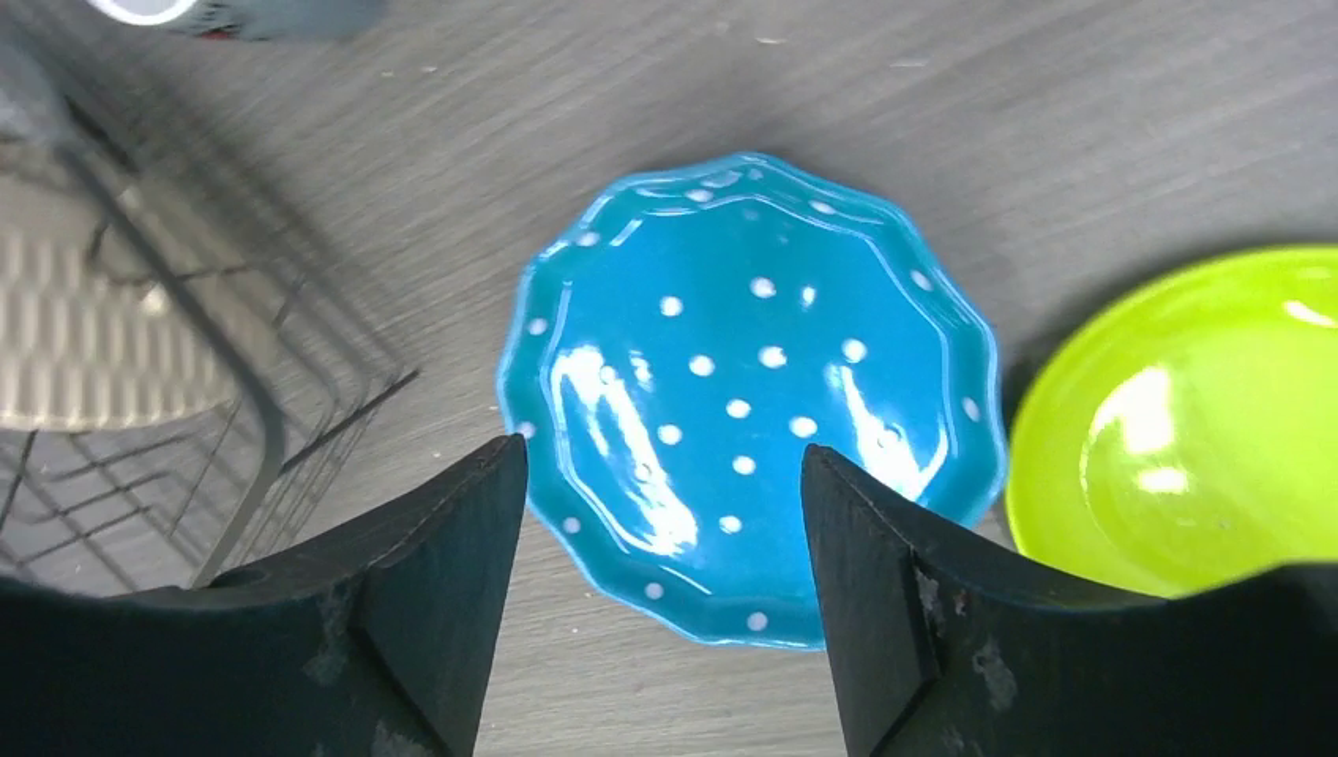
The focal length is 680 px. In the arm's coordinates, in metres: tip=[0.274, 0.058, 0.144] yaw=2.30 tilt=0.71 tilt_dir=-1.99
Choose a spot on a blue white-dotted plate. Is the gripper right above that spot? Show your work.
Blue white-dotted plate: at (745, 324)
Spot straight below the gripper: (773, 350)
Gap right in the image ≈ -0.011 m
Gap up in the image ≈ 0.010 m
Image right, in the arm's axes = (cos(yaw), sin(yaw)) = (cos(2.30), sin(2.30)) = (-0.666, 0.746)
Image up, in the arm's axes = (-sin(yaw), cos(yaw)) = (-0.746, -0.666)
Move = gap right * image right + gap up * image up = -0.011 * (-0.666, 0.746) + 0.010 * (-0.746, -0.666) = (0.000, -0.015) m
New position = tip + move = (0.274, 0.058) + (0.000, -0.015) = (0.274, 0.043) m
Distance to move = sqrt(0.000^2 + (-0.015)^2) = 0.015 m
Lined up (within 0.02 m)? 0.015 < 0.02, so yes
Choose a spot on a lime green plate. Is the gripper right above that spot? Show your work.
Lime green plate: at (1173, 484)
Spot straight below the gripper: (773, 350)
Gap right in the image ≈ 0.142 m
Gap up in the image ≈ -0.039 m
Image right, in the arm's axes = (cos(yaw), sin(yaw)) = (cos(2.30), sin(2.30)) = (-0.666, 0.746)
Image up, in the arm's axes = (-sin(yaw), cos(yaw)) = (-0.746, -0.666)
Move = gap right * image right + gap up * image up = 0.142 * (-0.666, 0.746) + (-0.039) * (-0.746, -0.666) = (-0.065, 0.132) m
New position = tip + move = (0.274, 0.058) + (-0.065, 0.132) = (0.209, 0.190) m
Distance to move = sqrt((-0.065)^2 + 0.132^2) = 0.147 m
Lined up (within 0.02 m)? 0.147 >= 0.02, so no
